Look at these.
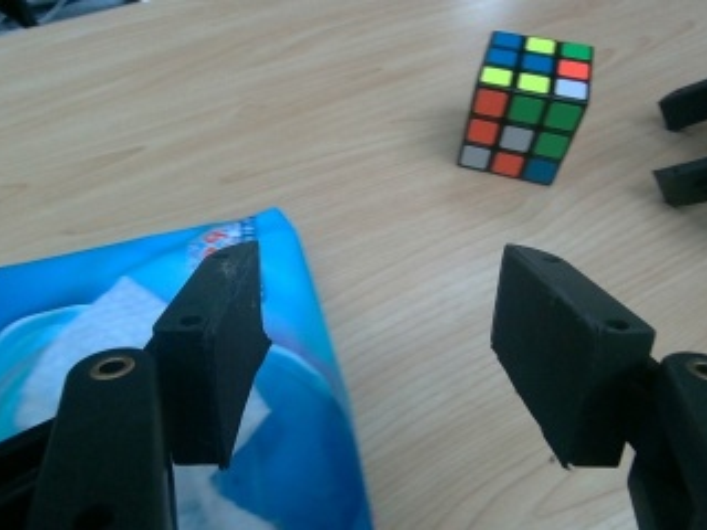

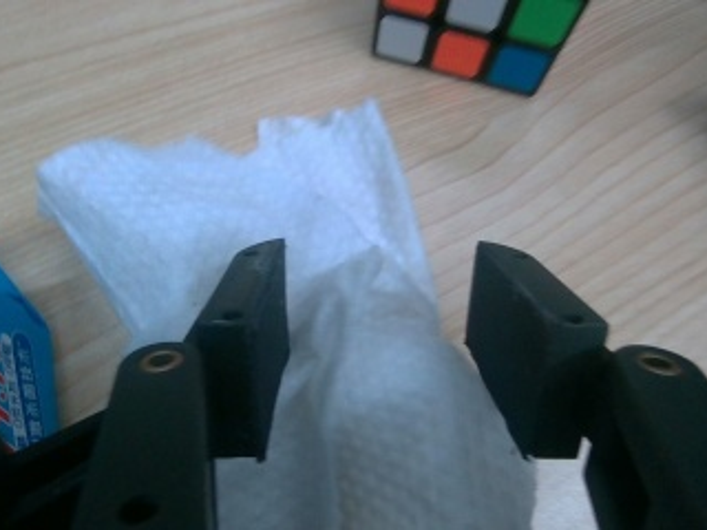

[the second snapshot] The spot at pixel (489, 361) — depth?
about 9.0 centimetres
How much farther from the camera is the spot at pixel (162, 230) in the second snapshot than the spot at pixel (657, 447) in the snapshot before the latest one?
3.8 centimetres
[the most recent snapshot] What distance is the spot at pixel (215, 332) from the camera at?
about 7.0 centimetres
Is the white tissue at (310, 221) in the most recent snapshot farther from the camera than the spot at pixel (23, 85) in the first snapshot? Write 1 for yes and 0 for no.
0
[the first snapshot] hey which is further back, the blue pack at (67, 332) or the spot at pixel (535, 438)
the spot at pixel (535, 438)
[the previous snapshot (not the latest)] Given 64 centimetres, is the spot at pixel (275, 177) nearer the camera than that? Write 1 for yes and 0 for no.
1
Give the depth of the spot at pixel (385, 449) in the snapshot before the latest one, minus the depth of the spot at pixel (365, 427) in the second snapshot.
10.6 centimetres
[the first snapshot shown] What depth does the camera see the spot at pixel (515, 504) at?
about 18.4 centimetres
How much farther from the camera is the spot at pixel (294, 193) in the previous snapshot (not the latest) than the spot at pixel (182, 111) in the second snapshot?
13.1 centimetres
